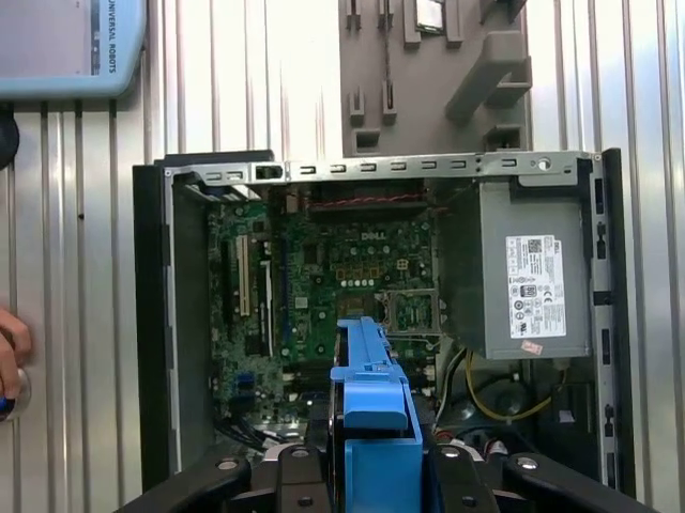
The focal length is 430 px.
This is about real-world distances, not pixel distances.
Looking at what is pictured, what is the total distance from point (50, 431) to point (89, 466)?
6.0 cm

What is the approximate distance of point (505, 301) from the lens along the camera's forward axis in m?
0.321

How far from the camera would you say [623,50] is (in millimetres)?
485

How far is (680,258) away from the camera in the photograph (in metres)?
0.479

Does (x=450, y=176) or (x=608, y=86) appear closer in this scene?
(x=450, y=176)

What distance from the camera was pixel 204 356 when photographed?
43.1 centimetres

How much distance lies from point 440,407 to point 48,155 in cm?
53.1

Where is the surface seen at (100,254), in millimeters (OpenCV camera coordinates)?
(-277, -9, 486)

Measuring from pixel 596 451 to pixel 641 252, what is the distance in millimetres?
271

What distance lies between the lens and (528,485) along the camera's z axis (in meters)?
0.105

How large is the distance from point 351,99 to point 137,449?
45.9 cm

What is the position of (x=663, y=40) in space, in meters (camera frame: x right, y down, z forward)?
(0.372, -0.258, 0.485)

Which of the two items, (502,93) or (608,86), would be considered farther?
(608,86)

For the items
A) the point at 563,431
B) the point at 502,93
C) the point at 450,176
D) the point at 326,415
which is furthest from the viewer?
the point at 502,93

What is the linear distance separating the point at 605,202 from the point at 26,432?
0.627 meters

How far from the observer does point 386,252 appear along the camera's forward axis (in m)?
0.456

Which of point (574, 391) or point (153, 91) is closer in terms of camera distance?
point (574, 391)

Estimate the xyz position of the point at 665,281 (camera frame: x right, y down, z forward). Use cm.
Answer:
(37.0, 2.2, 47.8)

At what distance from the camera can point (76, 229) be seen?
48.7 centimetres

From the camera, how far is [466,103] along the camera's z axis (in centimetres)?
43.3

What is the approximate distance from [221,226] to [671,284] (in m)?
0.513

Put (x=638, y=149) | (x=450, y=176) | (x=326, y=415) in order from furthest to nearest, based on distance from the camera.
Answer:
1. (x=638, y=149)
2. (x=450, y=176)
3. (x=326, y=415)

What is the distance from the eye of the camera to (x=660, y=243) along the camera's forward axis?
1.573ft
